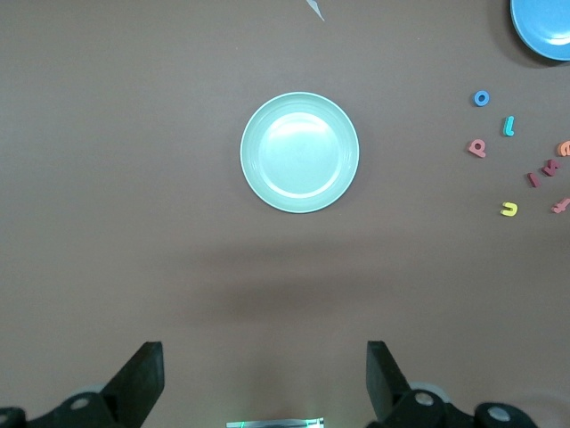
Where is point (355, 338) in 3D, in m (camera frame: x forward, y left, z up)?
(0.659, -0.130, -0.231)

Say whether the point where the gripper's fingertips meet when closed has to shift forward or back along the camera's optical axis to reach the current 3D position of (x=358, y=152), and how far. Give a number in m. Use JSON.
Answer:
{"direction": "forward", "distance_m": 0.410}

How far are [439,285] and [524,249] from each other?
170 millimetres

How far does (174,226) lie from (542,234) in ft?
2.213

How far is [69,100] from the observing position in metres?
0.576

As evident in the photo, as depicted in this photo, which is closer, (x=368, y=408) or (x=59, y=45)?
(x=59, y=45)

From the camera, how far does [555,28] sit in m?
0.567

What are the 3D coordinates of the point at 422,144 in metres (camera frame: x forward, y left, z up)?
(0.600, -0.235, 0.127)

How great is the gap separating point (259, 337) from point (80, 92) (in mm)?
534

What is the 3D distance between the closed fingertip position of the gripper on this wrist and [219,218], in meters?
0.469

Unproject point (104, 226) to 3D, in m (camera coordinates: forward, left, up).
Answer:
(0.614, 0.328, -0.016)

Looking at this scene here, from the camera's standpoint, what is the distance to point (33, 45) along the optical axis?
561 millimetres

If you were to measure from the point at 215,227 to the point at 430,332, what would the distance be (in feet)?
1.489

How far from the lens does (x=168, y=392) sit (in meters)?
0.672

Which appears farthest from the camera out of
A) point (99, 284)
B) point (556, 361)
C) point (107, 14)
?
point (556, 361)

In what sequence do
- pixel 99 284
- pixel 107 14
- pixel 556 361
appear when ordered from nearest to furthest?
pixel 107 14 → pixel 99 284 → pixel 556 361

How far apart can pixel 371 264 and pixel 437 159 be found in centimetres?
22.0

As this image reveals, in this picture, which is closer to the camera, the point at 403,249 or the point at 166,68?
the point at 166,68

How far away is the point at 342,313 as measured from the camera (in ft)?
2.132

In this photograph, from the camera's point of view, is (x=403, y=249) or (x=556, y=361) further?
(x=556, y=361)

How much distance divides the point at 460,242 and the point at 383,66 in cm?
34.3

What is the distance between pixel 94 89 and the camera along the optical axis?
1.885ft

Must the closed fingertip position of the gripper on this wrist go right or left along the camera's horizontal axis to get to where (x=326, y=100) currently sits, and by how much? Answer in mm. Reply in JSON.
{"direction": "right", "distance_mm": 73}

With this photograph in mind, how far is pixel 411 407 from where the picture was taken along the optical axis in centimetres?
10.0

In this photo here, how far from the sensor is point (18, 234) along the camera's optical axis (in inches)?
24.15

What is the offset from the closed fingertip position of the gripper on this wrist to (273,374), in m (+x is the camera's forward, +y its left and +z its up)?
(0.505, 0.017, -0.243)

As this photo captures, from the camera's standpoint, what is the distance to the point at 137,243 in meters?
0.621
